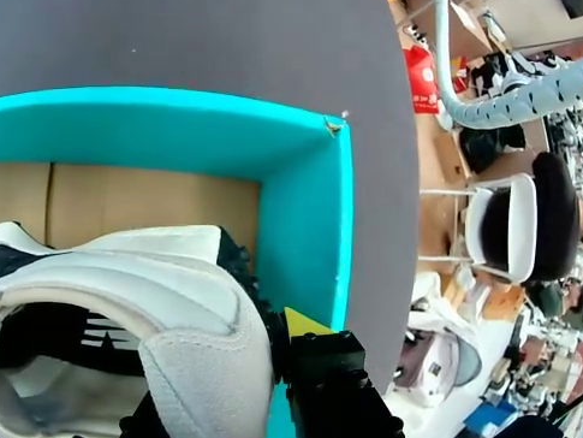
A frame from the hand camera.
The range from the camera to the point at (x=327, y=178) is 12.7cm.
In the depth comparison of the point at (x=129, y=278) and the point at (x=334, y=173), the closer one is the point at (x=129, y=278).
In camera coordinates, the point at (x=370, y=374) has a depth of 31.5cm.
